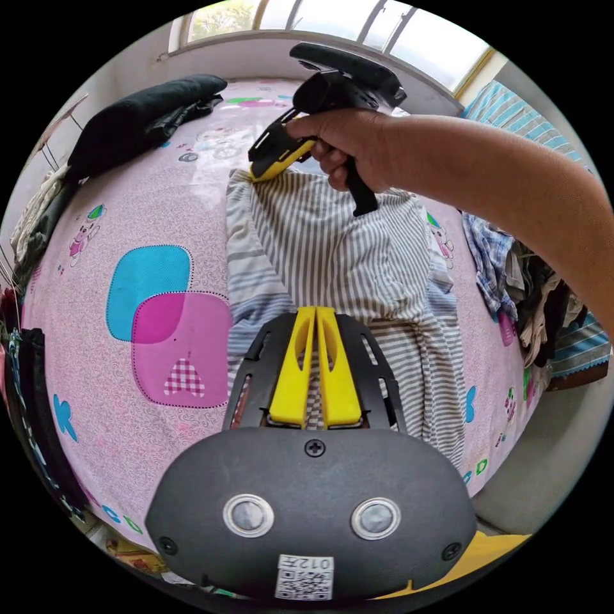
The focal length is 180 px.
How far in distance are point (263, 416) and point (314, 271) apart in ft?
0.599

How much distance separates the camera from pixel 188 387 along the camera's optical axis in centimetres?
17.4

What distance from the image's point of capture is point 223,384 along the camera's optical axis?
185mm

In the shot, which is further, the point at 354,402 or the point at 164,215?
the point at 164,215

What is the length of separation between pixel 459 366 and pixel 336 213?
32.5 centimetres

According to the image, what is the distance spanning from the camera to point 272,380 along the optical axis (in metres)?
0.074

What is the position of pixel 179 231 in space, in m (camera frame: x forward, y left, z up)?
(0.219, 0.201, 0.125)

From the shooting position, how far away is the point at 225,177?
10.27 inches

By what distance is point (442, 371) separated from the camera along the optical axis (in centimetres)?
22.6

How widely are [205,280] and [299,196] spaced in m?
0.190

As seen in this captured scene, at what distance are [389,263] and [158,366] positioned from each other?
0.349m

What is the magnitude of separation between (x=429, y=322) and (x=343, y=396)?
0.780ft

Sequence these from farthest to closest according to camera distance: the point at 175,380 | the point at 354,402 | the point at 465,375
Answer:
the point at 465,375
the point at 175,380
the point at 354,402

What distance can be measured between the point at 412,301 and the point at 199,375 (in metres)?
0.301

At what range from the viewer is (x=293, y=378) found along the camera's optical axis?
0.250 ft

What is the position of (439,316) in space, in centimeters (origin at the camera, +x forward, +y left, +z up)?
(25.0, -21.6, -0.8)

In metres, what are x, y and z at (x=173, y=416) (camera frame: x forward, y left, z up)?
(0.159, 0.167, -0.128)

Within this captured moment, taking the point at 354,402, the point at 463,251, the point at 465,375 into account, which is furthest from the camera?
the point at 463,251

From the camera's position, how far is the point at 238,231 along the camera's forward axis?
21.9 cm

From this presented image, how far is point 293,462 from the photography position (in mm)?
43

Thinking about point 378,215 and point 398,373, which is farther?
point 378,215

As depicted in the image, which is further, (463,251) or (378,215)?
(463,251)

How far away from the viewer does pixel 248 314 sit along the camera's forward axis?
0.189 meters
